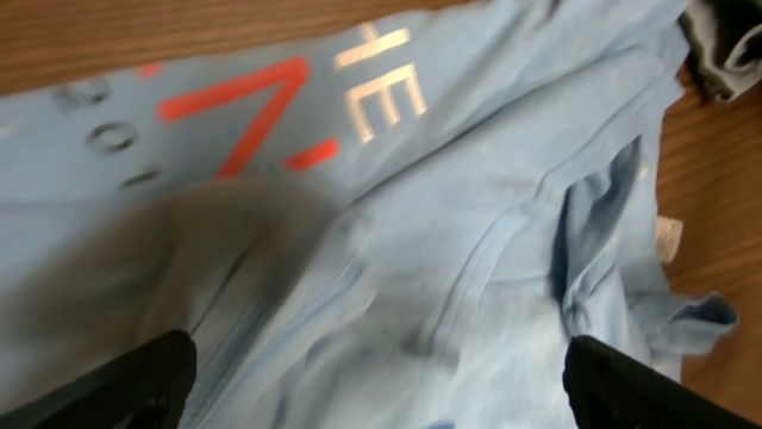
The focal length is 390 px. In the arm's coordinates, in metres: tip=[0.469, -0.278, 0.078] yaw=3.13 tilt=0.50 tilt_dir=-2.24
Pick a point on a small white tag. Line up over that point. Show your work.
Small white tag: at (668, 225)
Spot straight below the gripper: (328, 285)
Offset right in the picture ≈ 0.211 m
Offset up in the picture ≈ 0.019 m
Picture right, in the arm's axes = (cos(yaw), sin(yaw)) = (cos(3.13), sin(3.13)) = (-1.000, 0.012)
Picture up, in the arm's axes = (-sin(yaw), cos(yaw)) = (-0.012, -1.000)
Move = offset right · picture right + offset up · picture up = 0.211 · (-1.000, 0.012) + 0.019 · (-0.012, -1.000) = (-0.211, -0.016) m
New position = tip + move = (0.469, -0.278) + (-0.211, -0.016) = (0.258, -0.294) m
Length of the move = √((-0.211)² + (-0.016)²) = 0.212 m
Lined up to begin with (within 0.02 m)? 0.212 ≥ 0.02, so no
